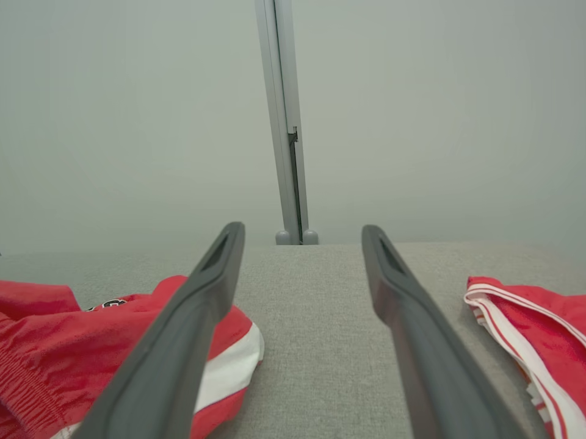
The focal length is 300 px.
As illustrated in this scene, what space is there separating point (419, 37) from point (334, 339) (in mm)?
553

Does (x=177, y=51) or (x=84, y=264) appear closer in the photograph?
(x=84, y=264)

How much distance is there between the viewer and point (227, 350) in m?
0.228

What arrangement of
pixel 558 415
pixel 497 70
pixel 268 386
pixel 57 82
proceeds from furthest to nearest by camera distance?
pixel 57 82 > pixel 497 70 > pixel 268 386 > pixel 558 415

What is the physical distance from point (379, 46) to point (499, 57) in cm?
22.2

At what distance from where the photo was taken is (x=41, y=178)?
0.809 meters

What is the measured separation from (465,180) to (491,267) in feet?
1.078

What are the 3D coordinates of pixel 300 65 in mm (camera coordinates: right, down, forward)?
(15, -308, 588)

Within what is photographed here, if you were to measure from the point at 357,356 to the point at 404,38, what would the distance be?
0.556 m

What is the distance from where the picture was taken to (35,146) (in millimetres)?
769

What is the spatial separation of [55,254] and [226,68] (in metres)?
0.477

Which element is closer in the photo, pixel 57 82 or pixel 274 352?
pixel 274 352

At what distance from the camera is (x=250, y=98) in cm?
63.4

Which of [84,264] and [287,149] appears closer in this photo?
[84,264]

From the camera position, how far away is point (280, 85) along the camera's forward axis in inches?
24.27

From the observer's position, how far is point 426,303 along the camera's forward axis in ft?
0.237

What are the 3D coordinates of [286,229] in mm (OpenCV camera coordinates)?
(-17, 25, 759)

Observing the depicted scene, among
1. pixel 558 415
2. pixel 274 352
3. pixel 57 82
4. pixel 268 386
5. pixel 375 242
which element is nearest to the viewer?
pixel 375 242

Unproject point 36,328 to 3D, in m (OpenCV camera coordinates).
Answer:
(-0.148, 0.063, 0.172)

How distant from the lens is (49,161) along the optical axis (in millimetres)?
783

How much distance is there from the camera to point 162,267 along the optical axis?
1.451ft

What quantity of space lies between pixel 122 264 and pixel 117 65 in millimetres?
462

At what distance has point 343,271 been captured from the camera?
0.380 m
